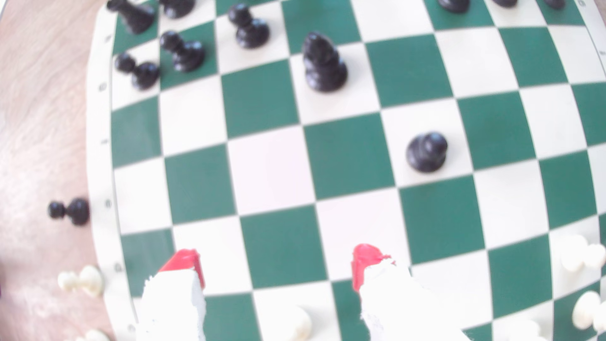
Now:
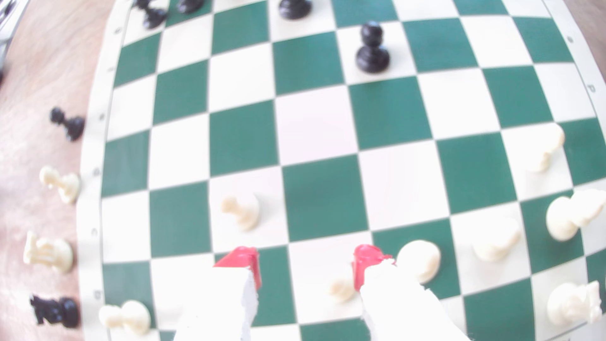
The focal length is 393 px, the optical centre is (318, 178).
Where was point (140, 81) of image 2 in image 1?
[145, 163]
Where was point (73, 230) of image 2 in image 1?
[105, 323]
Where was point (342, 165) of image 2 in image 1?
hidden
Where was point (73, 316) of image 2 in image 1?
out of view
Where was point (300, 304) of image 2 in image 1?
out of view
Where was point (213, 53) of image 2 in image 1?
[227, 135]
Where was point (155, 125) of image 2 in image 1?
[174, 225]
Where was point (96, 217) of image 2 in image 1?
[129, 316]
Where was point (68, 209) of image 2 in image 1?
[94, 302]
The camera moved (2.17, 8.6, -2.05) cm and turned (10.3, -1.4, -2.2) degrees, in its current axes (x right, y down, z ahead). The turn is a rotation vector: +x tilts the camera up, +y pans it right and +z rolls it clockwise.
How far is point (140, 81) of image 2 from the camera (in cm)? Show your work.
Match in image 1: (145, 163)
Lens distortion: too large to triangulate
Depth ≈ 21.8 cm
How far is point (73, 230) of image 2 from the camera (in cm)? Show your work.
Match in image 1: (105, 323)
Lens distortion: too large to triangulate
Depth ≈ 19.6 cm
